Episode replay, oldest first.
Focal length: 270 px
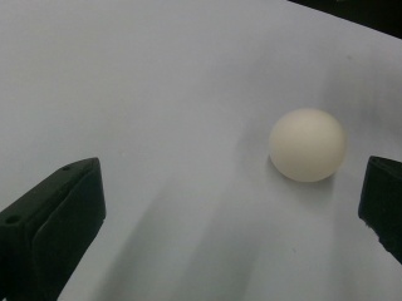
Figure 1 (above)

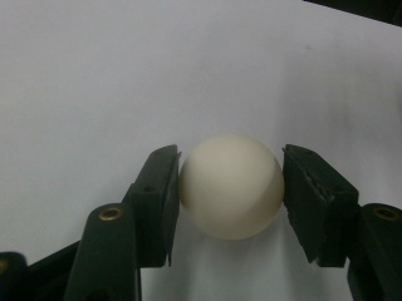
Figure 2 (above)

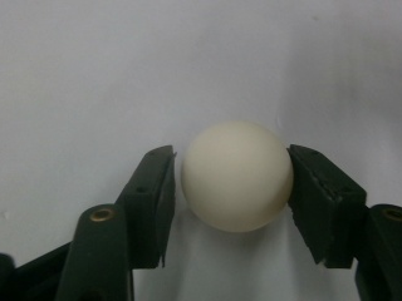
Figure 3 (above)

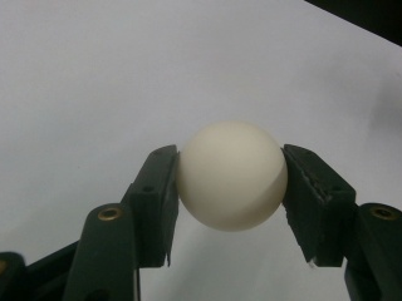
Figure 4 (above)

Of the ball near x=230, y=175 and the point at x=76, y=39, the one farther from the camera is the point at x=76, y=39.
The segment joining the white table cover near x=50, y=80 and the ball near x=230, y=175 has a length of 203mm.
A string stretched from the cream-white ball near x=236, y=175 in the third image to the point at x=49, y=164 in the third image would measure 87mm.
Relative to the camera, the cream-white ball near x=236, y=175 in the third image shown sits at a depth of 72mm.
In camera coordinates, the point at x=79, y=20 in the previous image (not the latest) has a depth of 176mm.
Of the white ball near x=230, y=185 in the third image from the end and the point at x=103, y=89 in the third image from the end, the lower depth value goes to the white ball near x=230, y=185 in the third image from the end.
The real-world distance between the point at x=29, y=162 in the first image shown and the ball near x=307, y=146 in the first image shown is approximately 145mm.
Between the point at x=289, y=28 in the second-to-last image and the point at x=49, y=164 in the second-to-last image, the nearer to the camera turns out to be the point at x=49, y=164 in the second-to-last image.
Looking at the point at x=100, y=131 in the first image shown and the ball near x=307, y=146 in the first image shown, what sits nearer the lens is the ball near x=307, y=146 in the first image shown.
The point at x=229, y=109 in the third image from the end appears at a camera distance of 163mm.
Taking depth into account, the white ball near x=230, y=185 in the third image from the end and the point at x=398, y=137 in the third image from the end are 146mm apart.
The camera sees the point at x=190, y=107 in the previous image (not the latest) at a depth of 146mm.
